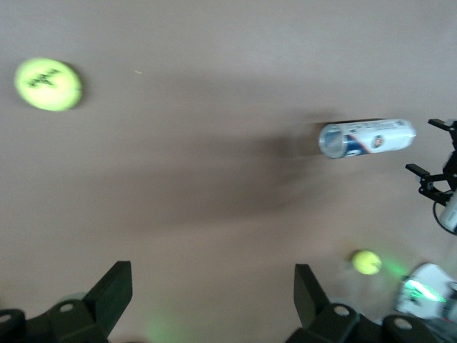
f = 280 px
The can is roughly 0.068m across.
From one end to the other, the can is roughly 0.216m.
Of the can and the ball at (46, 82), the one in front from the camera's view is the ball.
